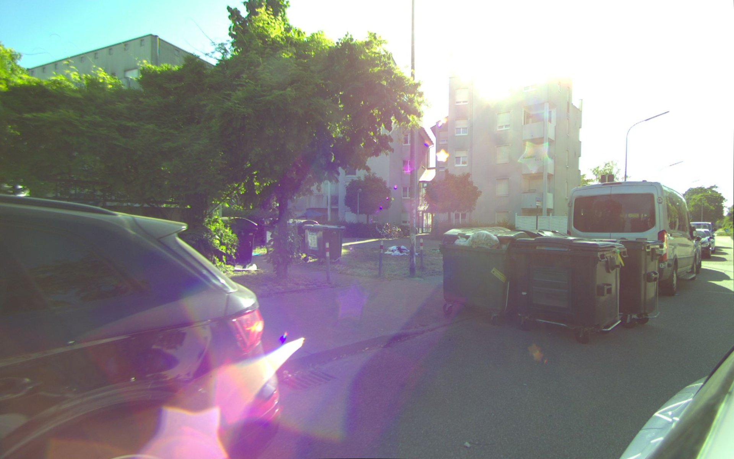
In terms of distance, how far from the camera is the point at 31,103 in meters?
6.71

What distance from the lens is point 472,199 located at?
28.3 meters

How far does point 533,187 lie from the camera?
32.4 m

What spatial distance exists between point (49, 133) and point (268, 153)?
12.1 ft

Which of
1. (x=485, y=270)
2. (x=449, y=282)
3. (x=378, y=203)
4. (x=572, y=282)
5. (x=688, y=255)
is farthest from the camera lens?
(x=378, y=203)

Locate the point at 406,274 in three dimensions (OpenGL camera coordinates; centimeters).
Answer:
(115, -121, -978)

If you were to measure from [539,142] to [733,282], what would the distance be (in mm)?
23940

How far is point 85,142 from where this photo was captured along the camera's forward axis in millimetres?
6256

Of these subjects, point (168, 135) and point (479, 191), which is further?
point (479, 191)

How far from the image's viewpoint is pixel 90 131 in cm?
649

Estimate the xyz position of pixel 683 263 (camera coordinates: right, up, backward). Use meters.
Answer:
(7.68, -0.88, -9.07)

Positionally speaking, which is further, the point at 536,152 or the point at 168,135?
the point at 536,152

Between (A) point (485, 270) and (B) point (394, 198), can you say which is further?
(B) point (394, 198)

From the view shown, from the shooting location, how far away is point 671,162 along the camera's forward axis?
45.2m

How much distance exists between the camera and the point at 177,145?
7064 mm

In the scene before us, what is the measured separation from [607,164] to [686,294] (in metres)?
72.4

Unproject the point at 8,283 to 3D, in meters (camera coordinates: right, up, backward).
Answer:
(-1.34, -0.21, -1.44)

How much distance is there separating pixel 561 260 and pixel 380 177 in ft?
88.0

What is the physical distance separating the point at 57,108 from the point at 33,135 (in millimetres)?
585

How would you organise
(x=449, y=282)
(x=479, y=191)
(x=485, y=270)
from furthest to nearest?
1. (x=479, y=191)
2. (x=449, y=282)
3. (x=485, y=270)

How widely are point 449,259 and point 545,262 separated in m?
1.55

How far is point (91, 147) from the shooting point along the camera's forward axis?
21.0ft

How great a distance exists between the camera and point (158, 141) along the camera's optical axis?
7.03 meters
